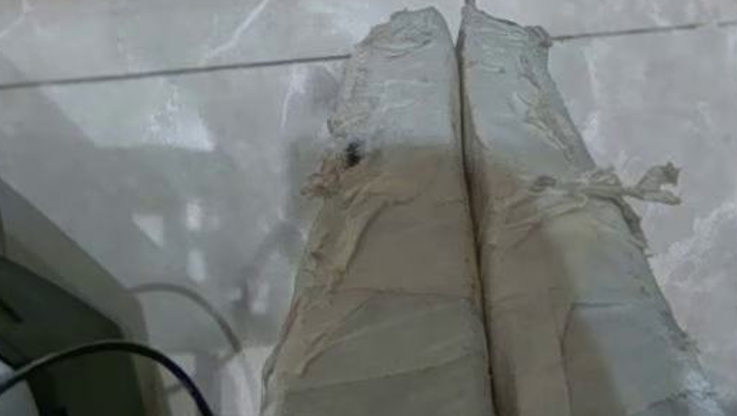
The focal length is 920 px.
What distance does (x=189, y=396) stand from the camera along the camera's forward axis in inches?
28.88

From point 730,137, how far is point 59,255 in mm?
521

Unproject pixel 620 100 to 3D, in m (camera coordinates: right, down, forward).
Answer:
(0.192, -0.082, 0.692)

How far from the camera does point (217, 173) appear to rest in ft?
2.228

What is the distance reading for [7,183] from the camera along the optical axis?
668mm

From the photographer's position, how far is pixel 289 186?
0.688 meters

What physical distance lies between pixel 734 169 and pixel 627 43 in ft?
0.458

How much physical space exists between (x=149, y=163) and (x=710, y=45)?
0.431 metres

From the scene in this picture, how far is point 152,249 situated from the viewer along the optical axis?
0.694 metres

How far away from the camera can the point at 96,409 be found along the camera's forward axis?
0.540 meters

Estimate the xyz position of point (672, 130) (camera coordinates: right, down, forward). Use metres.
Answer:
(0.234, -0.060, 0.704)

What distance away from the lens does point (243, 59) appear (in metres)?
0.653

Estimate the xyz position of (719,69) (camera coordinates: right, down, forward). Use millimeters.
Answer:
(269, -107, 694)

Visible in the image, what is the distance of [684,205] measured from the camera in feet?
2.387

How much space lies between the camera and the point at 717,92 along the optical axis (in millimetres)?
699
